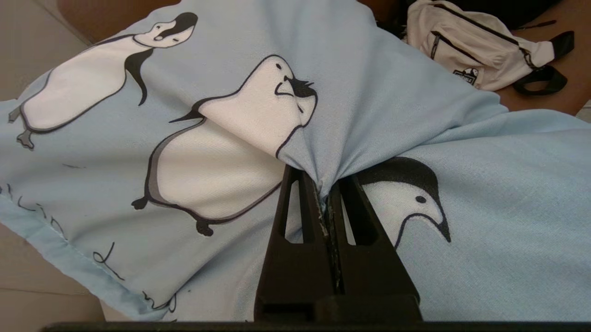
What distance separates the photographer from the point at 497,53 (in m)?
0.64

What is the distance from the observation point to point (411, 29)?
0.74 m

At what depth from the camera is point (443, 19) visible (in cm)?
68.4

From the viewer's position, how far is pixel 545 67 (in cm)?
65.2

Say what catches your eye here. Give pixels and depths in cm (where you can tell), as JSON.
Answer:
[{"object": "penguin pillow", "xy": [350, 87]}, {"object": "beige waist bag", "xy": [480, 46], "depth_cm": 65.2}]

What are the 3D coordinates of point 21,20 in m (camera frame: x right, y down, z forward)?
(-0.407, -0.219, 0.445)

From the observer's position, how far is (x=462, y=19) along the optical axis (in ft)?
2.18

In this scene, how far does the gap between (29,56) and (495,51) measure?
2.896 feet

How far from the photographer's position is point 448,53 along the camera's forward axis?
68.2 cm

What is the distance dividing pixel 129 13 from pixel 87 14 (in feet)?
0.21

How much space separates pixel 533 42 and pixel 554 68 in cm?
8.4

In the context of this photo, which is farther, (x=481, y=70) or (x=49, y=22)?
(x=481, y=70)

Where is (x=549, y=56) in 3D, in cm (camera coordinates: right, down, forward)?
(56.5, -24.7, 65.0)

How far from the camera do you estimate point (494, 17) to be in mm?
684

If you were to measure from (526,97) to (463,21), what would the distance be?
22.1 cm

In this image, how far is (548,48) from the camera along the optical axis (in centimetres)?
65.3
